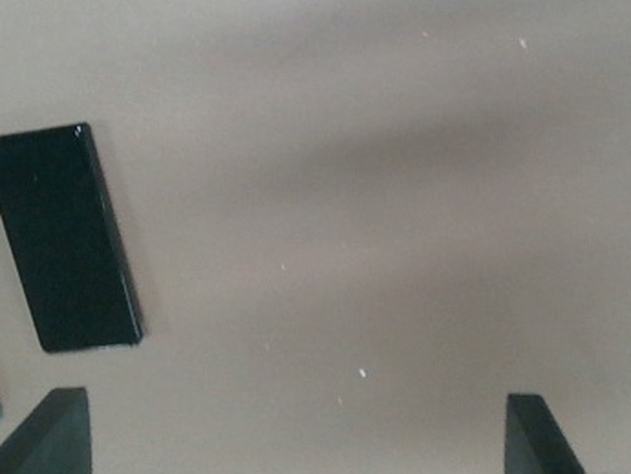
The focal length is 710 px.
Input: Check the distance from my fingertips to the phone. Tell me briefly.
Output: Right now, the phone is 361 mm from the gripper tips.
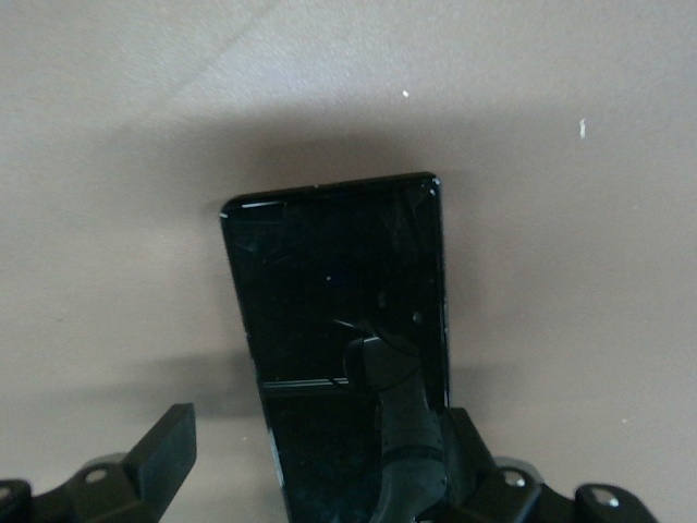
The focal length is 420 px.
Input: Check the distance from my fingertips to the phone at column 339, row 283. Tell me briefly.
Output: Right now, the phone at column 339, row 283 is 58 mm from the gripper tips.
